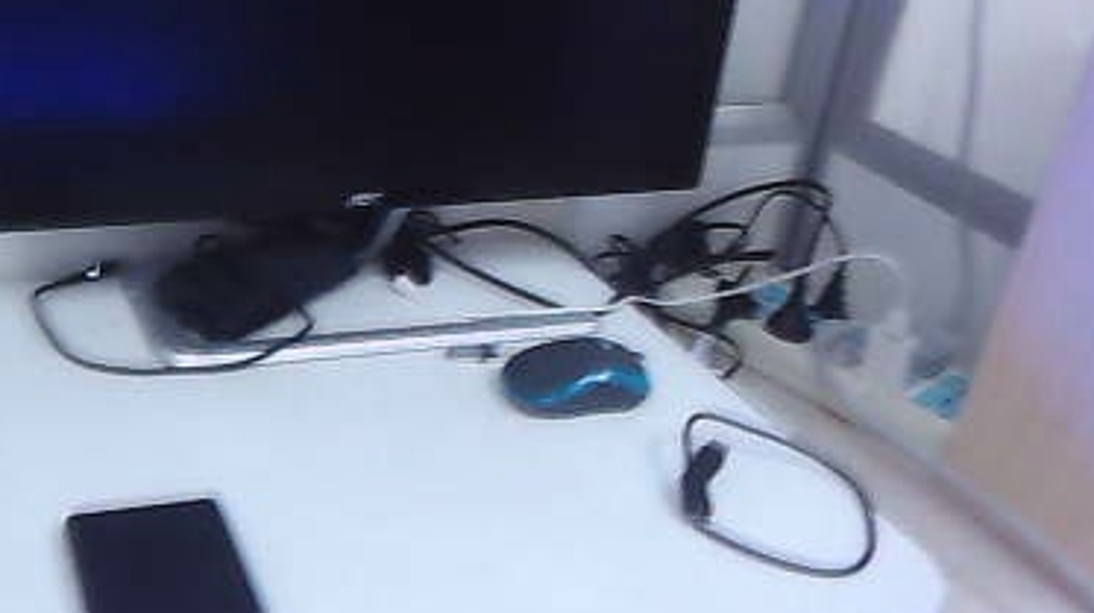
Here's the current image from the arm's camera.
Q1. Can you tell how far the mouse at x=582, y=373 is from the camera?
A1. Estimated at 0.84 metres.

